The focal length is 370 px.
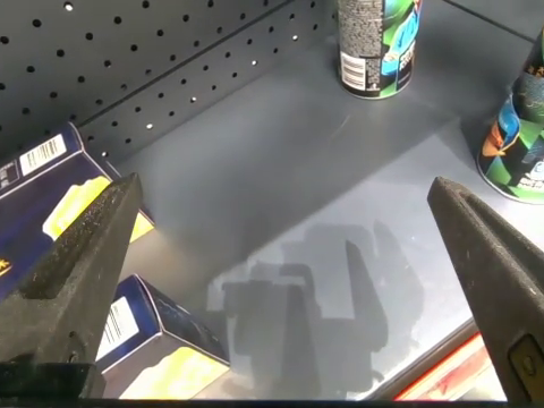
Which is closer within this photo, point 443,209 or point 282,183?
point 443,209

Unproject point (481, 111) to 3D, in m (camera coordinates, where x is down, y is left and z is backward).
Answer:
(-0.076, -0.173, -0.314)

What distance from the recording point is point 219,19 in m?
0.308

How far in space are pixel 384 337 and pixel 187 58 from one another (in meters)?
0.270

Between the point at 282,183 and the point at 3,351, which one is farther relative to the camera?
the point at 282,183

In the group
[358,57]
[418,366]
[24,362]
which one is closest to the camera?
[24,362]

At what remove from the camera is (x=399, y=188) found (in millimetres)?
289

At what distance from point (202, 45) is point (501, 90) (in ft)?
0.844

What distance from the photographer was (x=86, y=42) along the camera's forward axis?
269 millimetres

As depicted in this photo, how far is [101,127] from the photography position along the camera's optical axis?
32.3 centimetres

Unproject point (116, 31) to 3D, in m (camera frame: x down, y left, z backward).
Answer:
(-0.130, 0.117, -0.274)

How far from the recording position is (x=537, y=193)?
0.258 meters

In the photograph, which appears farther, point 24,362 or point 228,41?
point 228,41

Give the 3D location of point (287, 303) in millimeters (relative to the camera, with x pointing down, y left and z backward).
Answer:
(68, -10, -255)

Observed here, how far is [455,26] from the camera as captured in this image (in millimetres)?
370

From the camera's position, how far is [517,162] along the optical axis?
0.809 ft

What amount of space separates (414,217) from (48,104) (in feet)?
0.968

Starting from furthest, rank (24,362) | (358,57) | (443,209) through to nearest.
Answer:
(358,57) → (443,209) → (24,362)

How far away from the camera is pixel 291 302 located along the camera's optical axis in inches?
10.03

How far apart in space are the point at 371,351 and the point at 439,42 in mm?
297

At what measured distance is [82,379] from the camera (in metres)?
0.063

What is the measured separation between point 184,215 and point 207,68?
0.448 ft

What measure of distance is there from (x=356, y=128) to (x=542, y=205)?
147 millimetres
